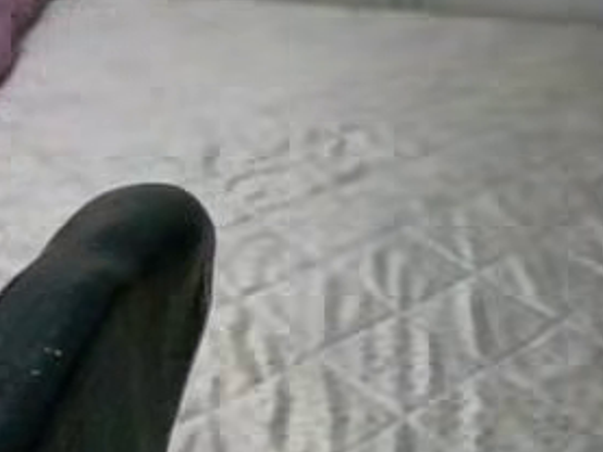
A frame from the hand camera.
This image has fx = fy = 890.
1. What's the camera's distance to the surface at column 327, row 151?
That's 1.019 metres.
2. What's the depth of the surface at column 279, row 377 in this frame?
Its depth is about 0.703 metres.
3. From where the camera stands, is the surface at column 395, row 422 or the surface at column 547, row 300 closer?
The surface at column 395, row 422 is the nearer one.
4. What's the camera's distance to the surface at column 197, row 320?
I'd estimate 0.105 metres.
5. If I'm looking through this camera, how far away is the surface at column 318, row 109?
About 1.116 metres.
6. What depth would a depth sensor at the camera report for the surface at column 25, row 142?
It's about 1.031 metres away.
